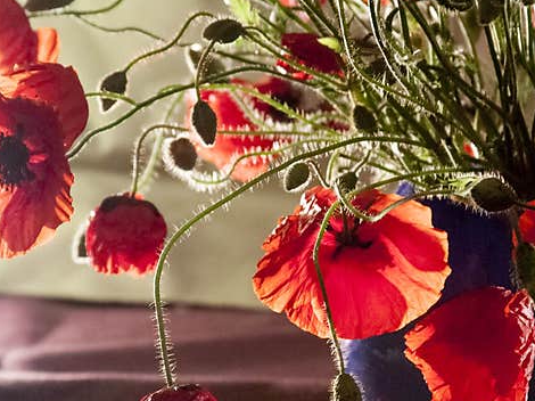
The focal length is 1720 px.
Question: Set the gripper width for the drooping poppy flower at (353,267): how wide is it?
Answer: About 0.071 metres

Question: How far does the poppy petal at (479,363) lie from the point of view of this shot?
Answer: About 0.628 metres

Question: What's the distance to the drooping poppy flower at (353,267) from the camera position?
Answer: About 0.641 metres

